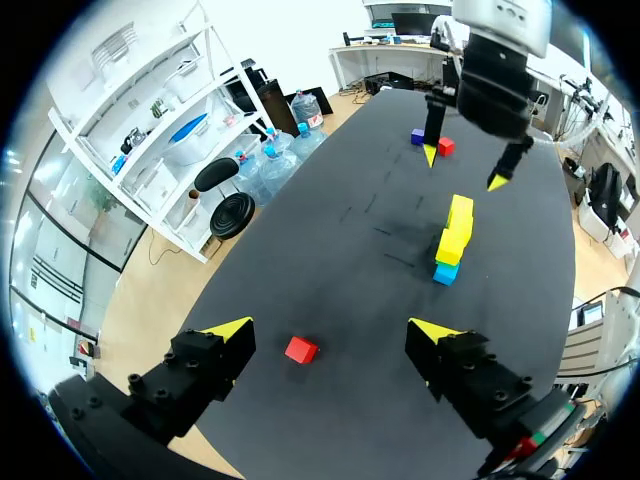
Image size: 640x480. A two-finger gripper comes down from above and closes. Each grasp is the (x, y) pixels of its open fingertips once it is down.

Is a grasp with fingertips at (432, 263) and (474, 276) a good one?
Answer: No

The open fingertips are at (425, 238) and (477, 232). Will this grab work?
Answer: Yes

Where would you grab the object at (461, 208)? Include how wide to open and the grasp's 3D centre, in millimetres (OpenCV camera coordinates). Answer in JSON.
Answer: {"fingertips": [[438, 229], [472, 243]], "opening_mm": 53, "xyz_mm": [172, -11, 249]}

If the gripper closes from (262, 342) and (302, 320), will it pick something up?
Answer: No

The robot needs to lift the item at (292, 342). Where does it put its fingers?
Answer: [[283, 342], [327, 357]]

